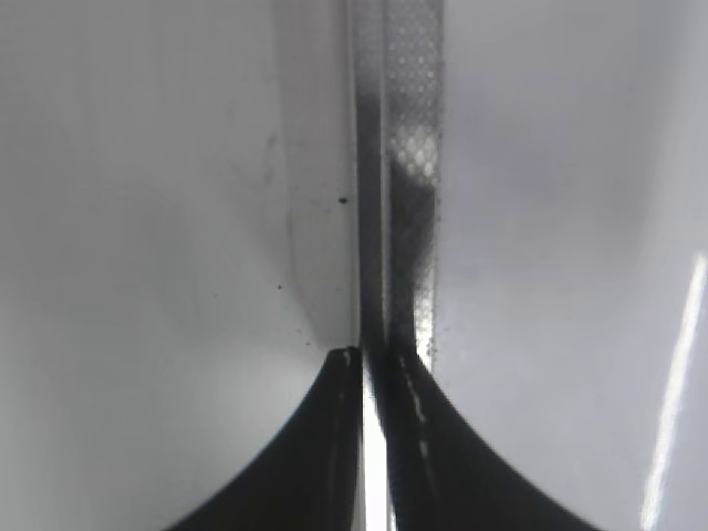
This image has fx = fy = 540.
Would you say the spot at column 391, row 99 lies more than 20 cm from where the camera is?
Nope
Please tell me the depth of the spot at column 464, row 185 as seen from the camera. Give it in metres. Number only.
0.11
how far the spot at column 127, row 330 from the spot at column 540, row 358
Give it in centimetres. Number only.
9
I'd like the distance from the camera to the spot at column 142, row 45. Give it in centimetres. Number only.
10
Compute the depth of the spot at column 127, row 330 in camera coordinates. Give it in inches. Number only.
5
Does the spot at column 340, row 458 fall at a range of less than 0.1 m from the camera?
Yep
